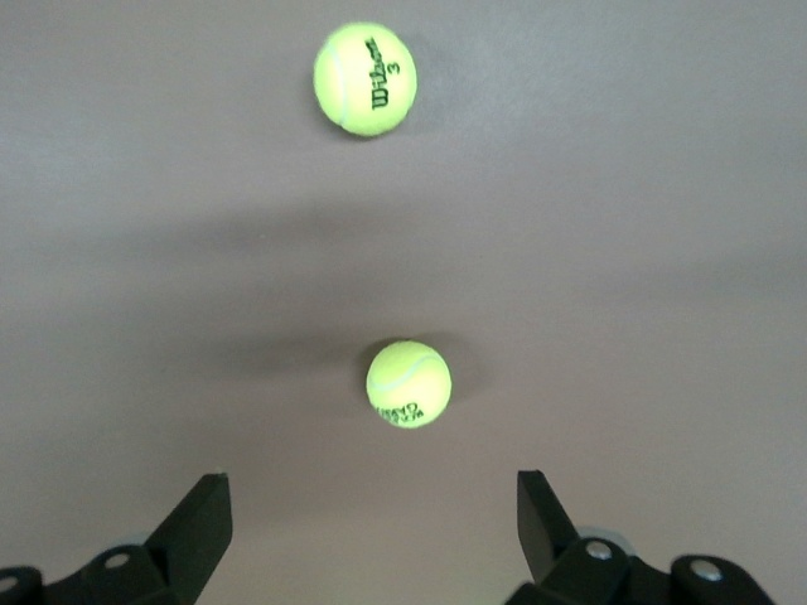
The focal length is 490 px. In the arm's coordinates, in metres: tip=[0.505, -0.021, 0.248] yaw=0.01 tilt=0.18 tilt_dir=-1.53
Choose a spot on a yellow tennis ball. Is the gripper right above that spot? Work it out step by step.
Yellow tennis ball: pixel (366, 76)
Where the gripper would land: (388, 288)
Offset right in the image ≈ -0.008 m
Offset up in the image ≈ 0.153 m
Image right, in the arm's axes = (cos(yaw), sin(yaw)) = (cos(0.01), sin(0.01)) = (1.000, 0.010)
Image up, in the arm's axes = (-sin(yaw), cos(yaw)) = (-0.010, 1.000)
Move = offset right · image right + offset up · image up = -0.008 · (1.000, 0.010) + 0.153 · (-0.010, 1.000) = (-0.010, 0.153) m
New position = tip + move = (0.505, -0.021) + (-0.010, 0.153) = (0.495, 0.132) m
Distance to move = √((-0.010)² + 0.153²) = 0.153 m
Lined up (within 0.02 m)? 0.153 ≥ 0.02, so no
